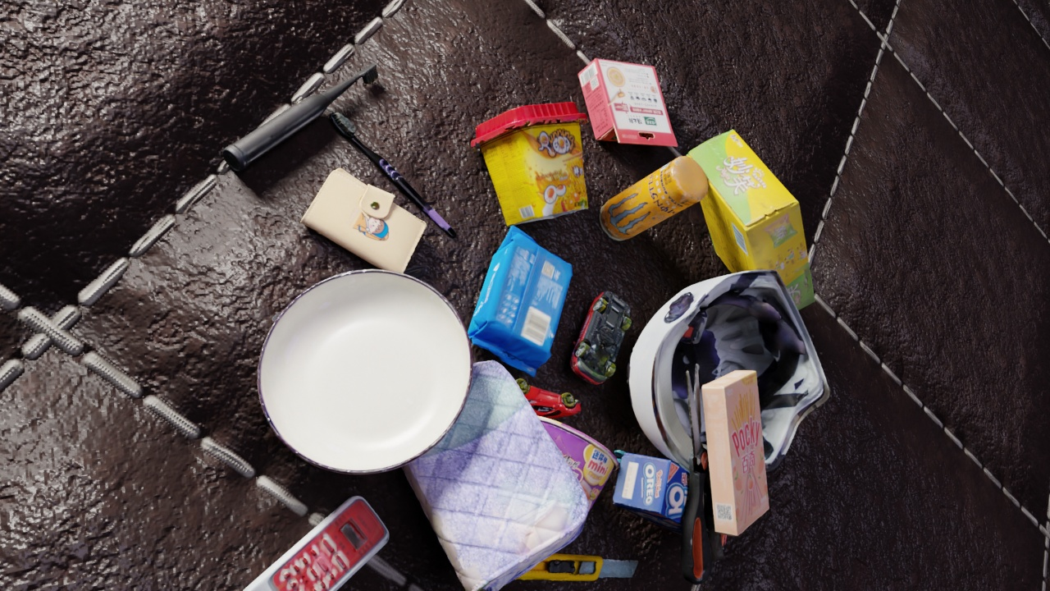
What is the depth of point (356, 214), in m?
0.78
